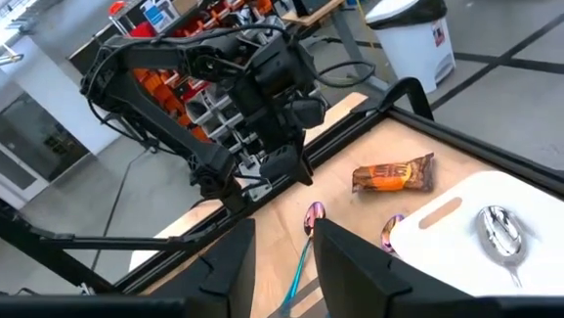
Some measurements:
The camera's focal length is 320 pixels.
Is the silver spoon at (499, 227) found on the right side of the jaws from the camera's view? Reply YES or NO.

YES.

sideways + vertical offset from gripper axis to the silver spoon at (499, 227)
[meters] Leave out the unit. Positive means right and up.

[0.259, -0.116]

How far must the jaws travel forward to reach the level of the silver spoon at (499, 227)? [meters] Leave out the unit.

0.204

